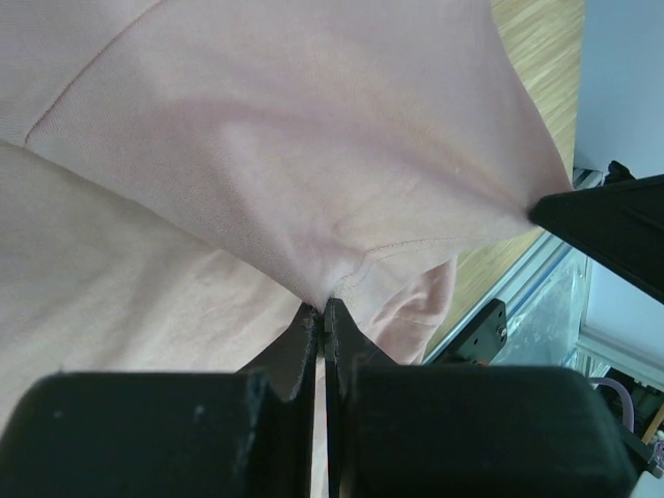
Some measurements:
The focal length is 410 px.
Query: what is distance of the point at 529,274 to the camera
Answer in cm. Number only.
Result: 42.5
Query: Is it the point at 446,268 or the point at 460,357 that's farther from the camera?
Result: point at 460,357
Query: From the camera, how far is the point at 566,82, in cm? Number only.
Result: 34.5
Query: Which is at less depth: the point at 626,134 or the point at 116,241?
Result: point at 116,241
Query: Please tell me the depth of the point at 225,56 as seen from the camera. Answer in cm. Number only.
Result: 15.2
